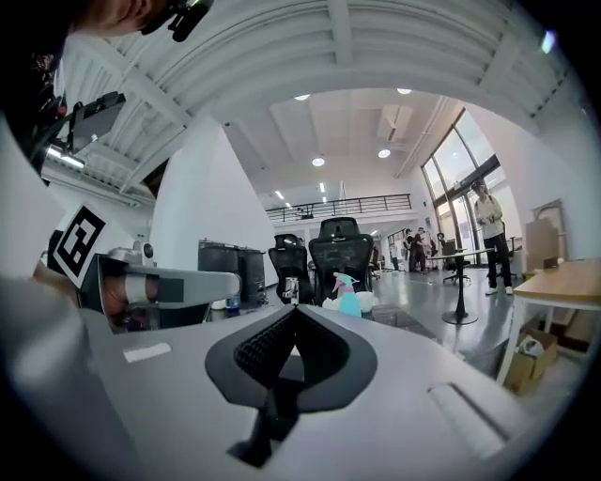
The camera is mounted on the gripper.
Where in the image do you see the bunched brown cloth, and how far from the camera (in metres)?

no bunched brown cloth in this image

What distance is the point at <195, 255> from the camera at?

about 1.01 m

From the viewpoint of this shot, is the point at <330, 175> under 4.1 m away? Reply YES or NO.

NO

